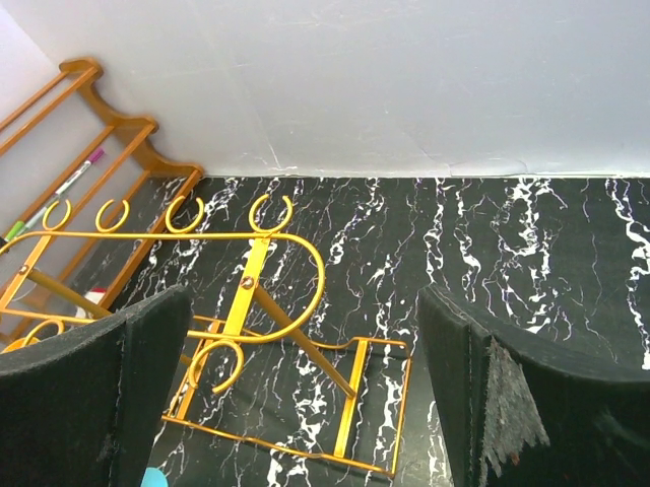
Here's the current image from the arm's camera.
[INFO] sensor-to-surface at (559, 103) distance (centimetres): 57.5
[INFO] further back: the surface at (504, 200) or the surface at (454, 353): surface at (504, 200)
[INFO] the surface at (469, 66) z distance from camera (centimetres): 57.1
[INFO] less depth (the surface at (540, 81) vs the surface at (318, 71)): surface at (540, 81)
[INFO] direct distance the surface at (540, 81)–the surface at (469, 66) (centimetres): 10.1
